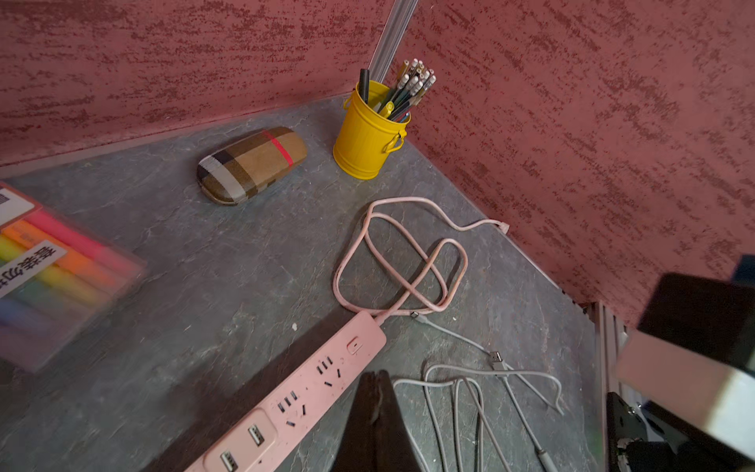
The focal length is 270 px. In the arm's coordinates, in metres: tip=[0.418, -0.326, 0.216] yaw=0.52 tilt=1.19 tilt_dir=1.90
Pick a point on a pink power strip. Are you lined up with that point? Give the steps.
Pink power strip: at (263, 438)
Spot straight below the gripper: (286, 429)
Gap right in the picture ≈ -0.021 m
Gap up in the picture ≈ -0.009 m
Picture right, in the arm's axes = (cos(yaw), sin(yaw)) = (cos(0.52), sin(0.52)) = (0.868, 0.497)
Picture up, in the arm's axes = (-sin(yaw), cos(yaw)) = (-0.497, 0.868)
Move = gap right * picture right + gap up * picture up = -0.021 * (0.868, 0.497) + (-0.009) * (-0.497, 0.868) = (-0.014, -0.018) m
Target = tip + move = (0.418, -0.326) + (-0.014, -0.018) = (0.404, -0.344) m
Length of the move = sqrt((-0.014)^2 + (-0.018)^2) = 0.023 m
Lined up (within 0.02 m)? 0.023 >= 0.02, so no
